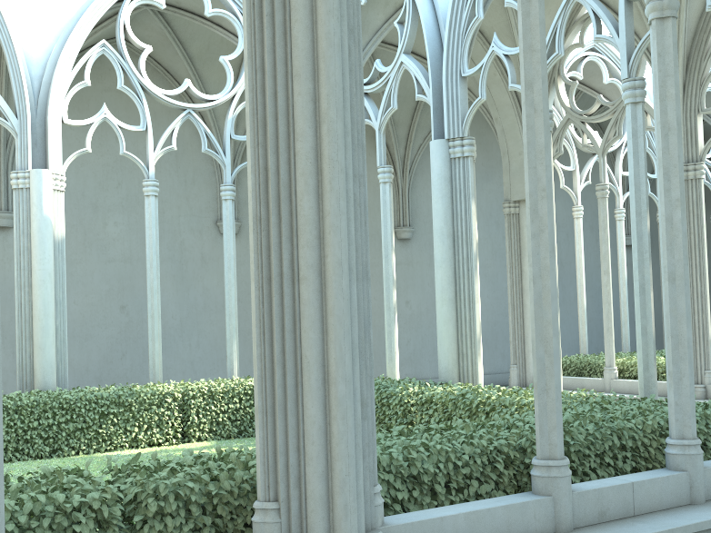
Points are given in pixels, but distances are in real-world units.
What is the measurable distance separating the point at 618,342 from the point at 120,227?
14.7 metres

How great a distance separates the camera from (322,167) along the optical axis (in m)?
4.13

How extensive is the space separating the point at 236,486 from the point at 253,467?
33 centimetres

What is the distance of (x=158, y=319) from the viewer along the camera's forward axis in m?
12.4

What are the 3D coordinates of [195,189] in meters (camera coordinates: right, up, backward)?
(-3.45, 1.65, -17.32)

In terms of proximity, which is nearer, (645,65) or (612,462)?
(612,462)

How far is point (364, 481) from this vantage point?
14.0ft

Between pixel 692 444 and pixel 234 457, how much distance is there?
10.6 ft

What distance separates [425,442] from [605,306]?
10.1 meters

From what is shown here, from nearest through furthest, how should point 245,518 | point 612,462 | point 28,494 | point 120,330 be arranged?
point 28,494 < point 245,518 < point 612,462 < point 120,330

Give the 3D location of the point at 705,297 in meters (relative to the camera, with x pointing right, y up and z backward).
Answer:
(5.48, -0.49, -12.71)

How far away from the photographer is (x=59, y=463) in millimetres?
9952

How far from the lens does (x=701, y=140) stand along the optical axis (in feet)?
42.4

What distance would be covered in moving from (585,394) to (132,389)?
617 centimetres

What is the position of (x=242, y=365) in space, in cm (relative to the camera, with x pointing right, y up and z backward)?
(-248, -217, -1752)

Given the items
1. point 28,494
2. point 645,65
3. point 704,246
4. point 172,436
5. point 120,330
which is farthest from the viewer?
point 120,330

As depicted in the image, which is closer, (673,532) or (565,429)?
(673,532)

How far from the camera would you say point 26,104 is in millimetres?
11582

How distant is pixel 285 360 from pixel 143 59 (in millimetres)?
9764

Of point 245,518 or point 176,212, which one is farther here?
point 176,212

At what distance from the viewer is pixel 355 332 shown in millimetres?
4193

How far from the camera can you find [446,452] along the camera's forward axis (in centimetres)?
520

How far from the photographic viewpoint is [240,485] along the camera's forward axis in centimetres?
466
